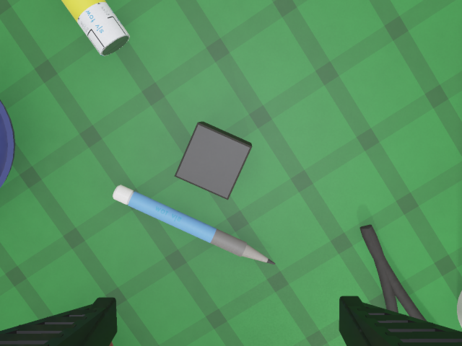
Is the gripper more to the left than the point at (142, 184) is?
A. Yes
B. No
B
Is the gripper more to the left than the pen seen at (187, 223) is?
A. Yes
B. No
B
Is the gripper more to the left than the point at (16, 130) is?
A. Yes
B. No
B
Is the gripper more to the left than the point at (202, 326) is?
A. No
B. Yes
A
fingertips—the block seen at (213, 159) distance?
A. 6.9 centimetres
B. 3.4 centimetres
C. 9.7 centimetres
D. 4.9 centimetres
C
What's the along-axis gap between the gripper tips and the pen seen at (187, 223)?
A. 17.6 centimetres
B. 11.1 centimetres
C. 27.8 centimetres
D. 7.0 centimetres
B
